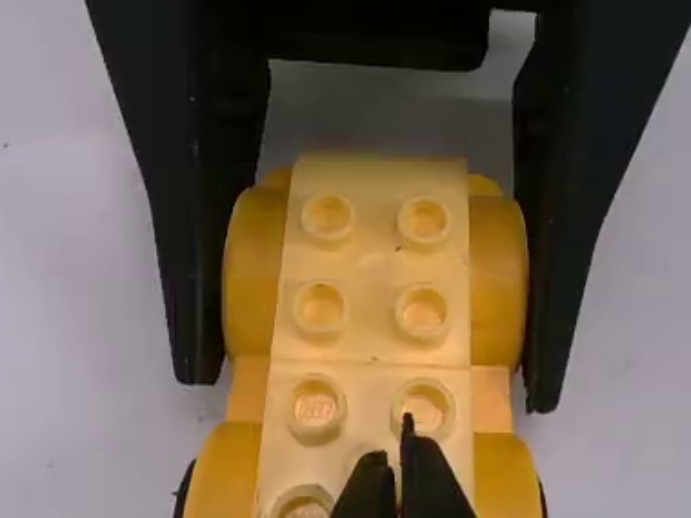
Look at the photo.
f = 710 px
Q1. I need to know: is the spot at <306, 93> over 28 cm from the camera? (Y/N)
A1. N.

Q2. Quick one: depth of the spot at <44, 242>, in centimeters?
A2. 16.9 cm.

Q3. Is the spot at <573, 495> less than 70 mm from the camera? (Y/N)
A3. N.

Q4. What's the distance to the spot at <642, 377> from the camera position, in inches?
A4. 5.9 in.

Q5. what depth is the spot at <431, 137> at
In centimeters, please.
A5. 17.7 cm.

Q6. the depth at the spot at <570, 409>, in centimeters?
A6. 14.7 cm.

